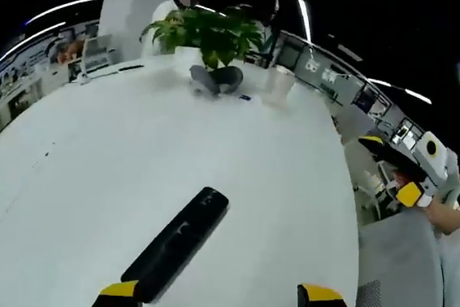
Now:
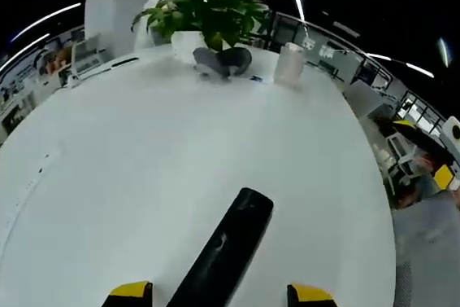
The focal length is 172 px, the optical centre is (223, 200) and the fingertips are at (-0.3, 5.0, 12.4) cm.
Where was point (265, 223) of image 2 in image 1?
[220, 217]
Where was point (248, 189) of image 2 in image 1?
[210, 188]
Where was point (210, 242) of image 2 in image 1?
[170, 225]
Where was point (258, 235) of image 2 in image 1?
[212, 225]
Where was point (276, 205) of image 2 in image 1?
[235, 206]
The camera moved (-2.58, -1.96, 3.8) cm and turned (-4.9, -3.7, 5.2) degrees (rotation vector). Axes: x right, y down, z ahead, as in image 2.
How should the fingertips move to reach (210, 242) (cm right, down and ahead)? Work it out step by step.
Same point in image 1: (170, 225)
Lens distortion: small
With the camera's turn undone = (170, 225) rotated by (4.9, 3.7, -5.2) degrees = (184, 214)
Parallax in y = 214 − 242 = -28 px
Pixels from centre = 214 − 200 = 14 px
Depth = (focal length × move down − pixels from centre × move ahead) ÷ parallax = (172 × (-1.96) − 14 × 3.8) ÷ (-28) = (-337.12 − 53.2) ÷ (-28) = -390.32 ÷ (-28) = 13.9 cm
Right of the camera = (x − centre x) × depth ÷ focal length = (210 − 223) × 13.9 ÷ 172 = -1.1 cm
Down from the camera = (y − centre y) × depth ÷ focal length = (242 − 200) × 13.9 ÷ 172 = 3.4 cm
Offset = (right, down, depth) − fingertips = (-1.1, 3.4, 13.9) − (-0.3, 5.0, 12.4) = (-0.8, -1.6, 1.5) cm
Between the fingers? maybe
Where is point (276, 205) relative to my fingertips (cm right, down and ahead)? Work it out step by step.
Same point in image 1: (235, 206)
Lens distortion: small
With the camera's turn undone = (235, 206) rotated by (4.9, 3.7, -5.2) degrees = (246, 190)
Parallax in x = 246 − 276 = -30 px
Pixels from centre = 246 − 223 = 23 px
Depth = (focal length × move right − pixels from centre × move ahead) ÷ parallax = (172 × (-2.58) − 23 × 3.8) ÷ (-30) = (-443.76 − 87.4) ÷ (-30) = -531.16 ÷ (-30) = 17.7 cm
Right of the camera ≈ 5.7 cm
Down from the camera ≈ 0.6 cm
Offset = (right, down, depth) − fingertips = (5.7, 0.6, 17.7) − (-0.3, 5.0, 12.4) = (6.0, -4.4, 5.3) cm
Between the fingers? no
